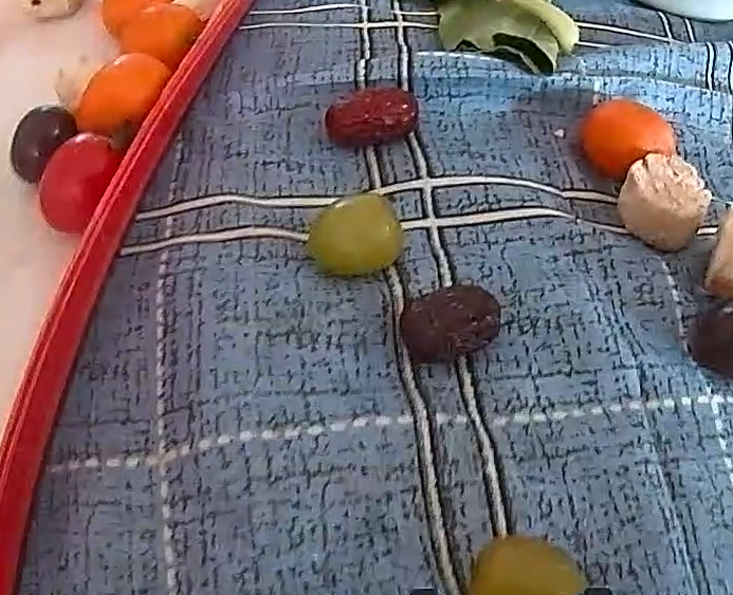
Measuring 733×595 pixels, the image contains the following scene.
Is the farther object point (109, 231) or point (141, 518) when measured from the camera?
point (109, 231)

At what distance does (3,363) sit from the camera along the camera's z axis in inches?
6.80

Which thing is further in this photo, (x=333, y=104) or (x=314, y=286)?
(x=333, y=104)

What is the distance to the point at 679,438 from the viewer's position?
0.534 feet

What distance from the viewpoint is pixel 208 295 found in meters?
0.183

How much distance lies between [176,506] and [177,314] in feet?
0.181

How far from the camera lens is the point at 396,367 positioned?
0.567 ft

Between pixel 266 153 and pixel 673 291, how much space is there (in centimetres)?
14.2

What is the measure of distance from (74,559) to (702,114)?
270 mm

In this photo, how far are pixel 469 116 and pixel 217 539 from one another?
17.1cm

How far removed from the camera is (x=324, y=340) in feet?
0.578

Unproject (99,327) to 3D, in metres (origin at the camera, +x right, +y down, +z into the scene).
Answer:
(-0.079, 0.005, 0.182)

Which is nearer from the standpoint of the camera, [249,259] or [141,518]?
[141,518]

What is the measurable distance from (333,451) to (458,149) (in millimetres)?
120

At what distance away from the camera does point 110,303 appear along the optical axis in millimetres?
187

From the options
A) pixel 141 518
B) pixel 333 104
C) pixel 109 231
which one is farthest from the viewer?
pixel 333 104

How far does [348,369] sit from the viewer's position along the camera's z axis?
17.2 cm

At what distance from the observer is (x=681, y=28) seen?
30.3cm

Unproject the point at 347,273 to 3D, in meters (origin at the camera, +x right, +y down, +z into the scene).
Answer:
(-0.006, -0.007, 0.187)

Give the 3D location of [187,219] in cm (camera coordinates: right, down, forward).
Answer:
(-5.8, -2.7, 20.4)

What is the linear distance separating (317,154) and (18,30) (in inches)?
7.91

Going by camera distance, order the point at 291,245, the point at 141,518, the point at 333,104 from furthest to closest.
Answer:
the point at 333,104
the point at 291,245
the point at 141,518

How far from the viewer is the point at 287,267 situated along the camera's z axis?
0.635 ft
